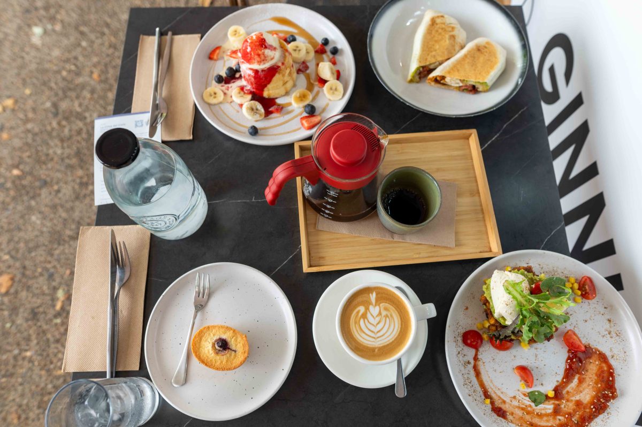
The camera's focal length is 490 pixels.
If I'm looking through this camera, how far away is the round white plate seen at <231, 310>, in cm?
69.0 cm

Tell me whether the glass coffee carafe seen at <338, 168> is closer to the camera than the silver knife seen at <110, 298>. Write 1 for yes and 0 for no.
1

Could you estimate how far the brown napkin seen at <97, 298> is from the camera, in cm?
70.7 cm

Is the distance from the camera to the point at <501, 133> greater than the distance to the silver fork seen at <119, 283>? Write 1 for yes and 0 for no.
1

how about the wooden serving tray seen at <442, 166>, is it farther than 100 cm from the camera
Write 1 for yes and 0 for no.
0

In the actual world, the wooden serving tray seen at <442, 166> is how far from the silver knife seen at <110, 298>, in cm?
52.9 cm

